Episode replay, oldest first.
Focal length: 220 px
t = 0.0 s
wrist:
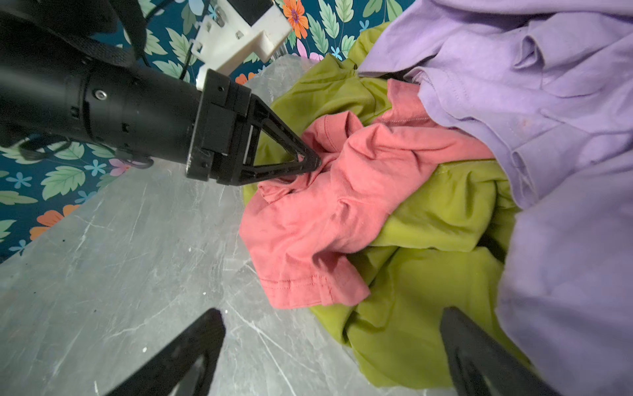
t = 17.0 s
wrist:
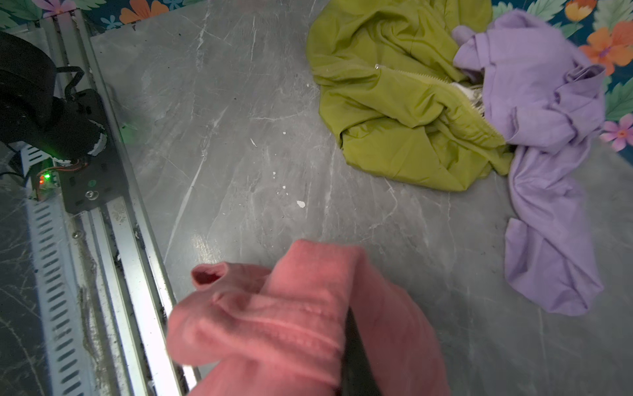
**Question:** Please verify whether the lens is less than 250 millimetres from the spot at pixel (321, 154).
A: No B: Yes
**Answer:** A

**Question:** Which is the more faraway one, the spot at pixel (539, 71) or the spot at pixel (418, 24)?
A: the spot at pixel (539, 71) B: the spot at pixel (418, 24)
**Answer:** B

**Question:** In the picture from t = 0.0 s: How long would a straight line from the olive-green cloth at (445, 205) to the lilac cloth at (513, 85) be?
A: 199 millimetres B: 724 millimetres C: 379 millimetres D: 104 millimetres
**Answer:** D

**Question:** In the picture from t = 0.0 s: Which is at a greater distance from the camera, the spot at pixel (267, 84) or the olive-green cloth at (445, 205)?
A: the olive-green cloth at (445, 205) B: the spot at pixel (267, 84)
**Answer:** B

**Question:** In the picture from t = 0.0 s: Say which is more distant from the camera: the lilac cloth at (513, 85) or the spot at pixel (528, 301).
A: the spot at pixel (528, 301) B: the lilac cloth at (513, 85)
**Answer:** B

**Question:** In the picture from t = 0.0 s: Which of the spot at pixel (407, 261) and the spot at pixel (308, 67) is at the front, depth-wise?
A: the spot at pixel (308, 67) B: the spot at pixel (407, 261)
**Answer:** B

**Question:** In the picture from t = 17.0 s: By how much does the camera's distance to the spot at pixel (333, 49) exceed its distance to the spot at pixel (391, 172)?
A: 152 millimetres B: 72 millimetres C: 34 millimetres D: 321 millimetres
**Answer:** B

